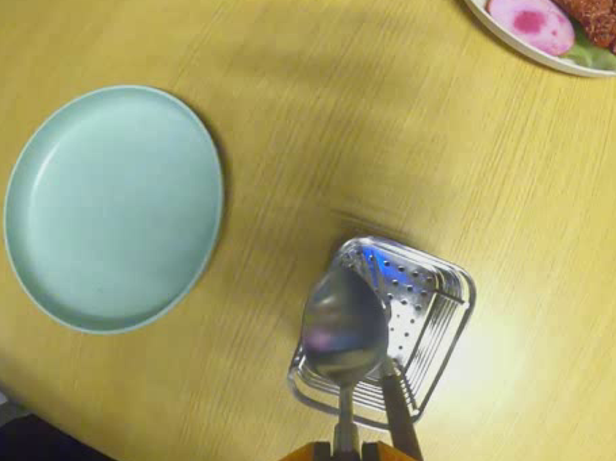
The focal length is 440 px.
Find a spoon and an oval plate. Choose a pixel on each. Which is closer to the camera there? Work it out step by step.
Spoon: pixel (344, 330), depth: about 16.7 cm
Oval plate: pixel (115, 177), depth: about 30.5 cm
Compare the depths: 16.7 < 30.5
Closer to the camera: spoon
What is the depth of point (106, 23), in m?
0.313
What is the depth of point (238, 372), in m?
0.311
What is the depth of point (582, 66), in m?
0.276
